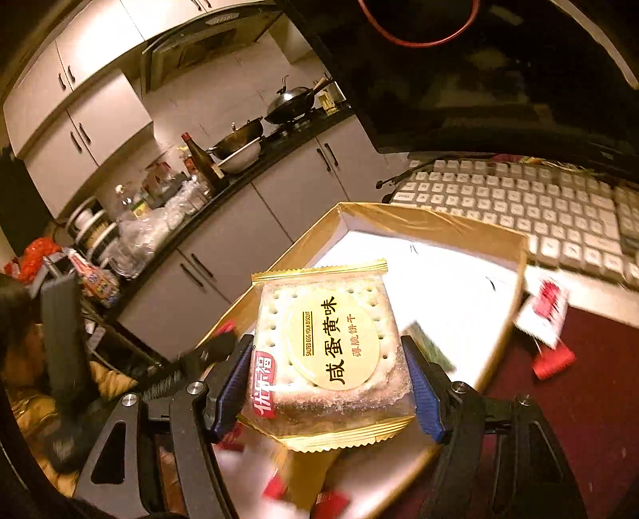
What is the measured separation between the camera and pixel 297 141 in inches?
38.12

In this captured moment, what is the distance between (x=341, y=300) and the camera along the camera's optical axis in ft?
0.384

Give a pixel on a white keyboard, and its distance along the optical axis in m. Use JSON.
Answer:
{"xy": [519, 203], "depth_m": 0.187}

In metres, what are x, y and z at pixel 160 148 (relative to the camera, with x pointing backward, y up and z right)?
(-0.995, 0.687, -0.908)

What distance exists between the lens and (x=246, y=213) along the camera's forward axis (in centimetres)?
92.8

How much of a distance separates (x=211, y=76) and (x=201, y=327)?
56.39 inches

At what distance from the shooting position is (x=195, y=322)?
898 millimetres

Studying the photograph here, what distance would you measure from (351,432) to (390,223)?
0.229 meters

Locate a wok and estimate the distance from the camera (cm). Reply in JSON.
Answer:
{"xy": [291, 100], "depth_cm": 105.2}

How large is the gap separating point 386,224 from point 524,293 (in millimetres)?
169

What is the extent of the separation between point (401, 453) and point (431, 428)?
9.5 cm

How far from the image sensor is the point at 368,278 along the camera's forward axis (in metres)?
0.133

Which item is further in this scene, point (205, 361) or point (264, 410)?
point (205, 361)

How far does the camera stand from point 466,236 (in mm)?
200

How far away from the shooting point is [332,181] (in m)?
1.134

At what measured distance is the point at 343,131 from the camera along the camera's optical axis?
1.094 meters

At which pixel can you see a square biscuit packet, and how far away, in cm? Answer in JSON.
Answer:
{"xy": [328, 351], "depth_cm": 9.7}

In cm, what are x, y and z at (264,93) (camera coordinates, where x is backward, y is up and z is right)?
(-123.1, 115.8, -39.5)

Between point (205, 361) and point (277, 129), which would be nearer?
point (205, 361)

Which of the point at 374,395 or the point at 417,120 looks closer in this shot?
the point at 374,395
